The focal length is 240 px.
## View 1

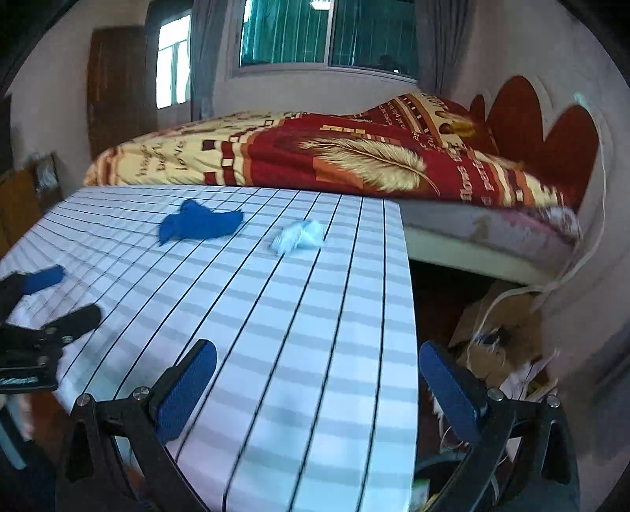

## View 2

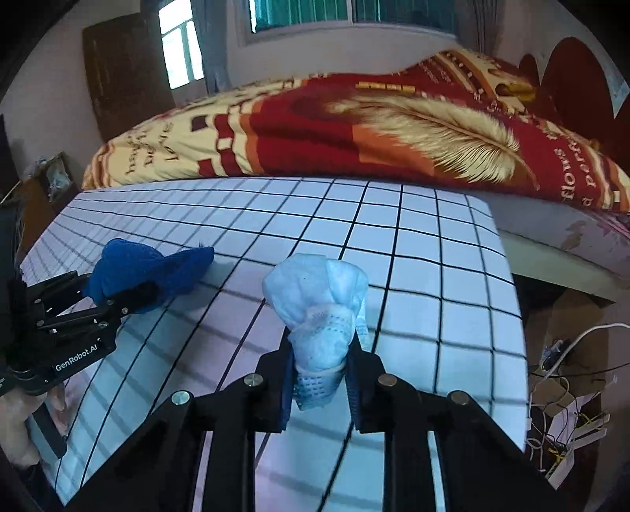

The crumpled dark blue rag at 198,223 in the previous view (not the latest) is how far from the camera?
about 0.331 m
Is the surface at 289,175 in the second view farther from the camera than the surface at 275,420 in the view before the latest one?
yes
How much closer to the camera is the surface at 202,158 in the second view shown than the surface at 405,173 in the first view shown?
0.107 m
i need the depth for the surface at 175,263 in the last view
about 0.165 m
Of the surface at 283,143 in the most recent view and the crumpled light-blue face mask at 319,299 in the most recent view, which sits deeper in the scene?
the surface at 283,143 in the most recent view
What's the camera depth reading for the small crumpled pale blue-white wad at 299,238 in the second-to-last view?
about 0.317 m
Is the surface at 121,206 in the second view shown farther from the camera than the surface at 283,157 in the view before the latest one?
no
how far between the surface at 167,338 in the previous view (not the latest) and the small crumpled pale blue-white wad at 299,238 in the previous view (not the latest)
about 0.203 m
